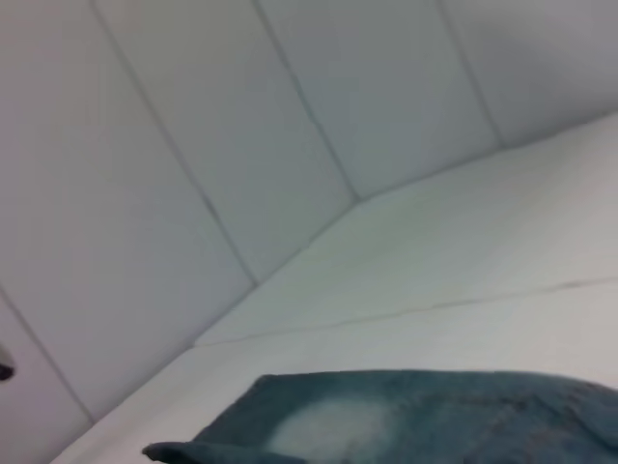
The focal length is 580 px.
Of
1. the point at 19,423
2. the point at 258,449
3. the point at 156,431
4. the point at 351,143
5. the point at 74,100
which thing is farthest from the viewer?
the point at 351,143

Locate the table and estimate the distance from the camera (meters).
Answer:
(463,280), 0.685 meters

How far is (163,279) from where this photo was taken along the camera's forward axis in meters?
1.063

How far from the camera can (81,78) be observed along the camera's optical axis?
3.341 feet

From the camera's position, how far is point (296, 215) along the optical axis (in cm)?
129.0

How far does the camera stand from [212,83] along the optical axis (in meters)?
1.195

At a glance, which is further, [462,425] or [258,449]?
[258,449]

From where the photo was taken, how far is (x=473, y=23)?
1069mm

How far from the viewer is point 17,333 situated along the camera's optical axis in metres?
0.899

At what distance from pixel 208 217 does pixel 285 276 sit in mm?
190

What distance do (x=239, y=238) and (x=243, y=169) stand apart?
0.478ft

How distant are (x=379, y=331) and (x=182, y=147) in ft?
2.041

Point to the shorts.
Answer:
(406, 426)

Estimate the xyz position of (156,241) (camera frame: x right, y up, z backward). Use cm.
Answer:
(-28.6, -1.5, -106.5)

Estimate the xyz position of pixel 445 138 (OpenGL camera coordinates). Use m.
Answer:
(0.270, 0.194, -1.206)

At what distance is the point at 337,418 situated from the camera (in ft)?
1.802

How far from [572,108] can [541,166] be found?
182mm

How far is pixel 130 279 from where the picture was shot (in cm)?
102.4

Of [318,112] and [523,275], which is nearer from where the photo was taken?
[523,275]
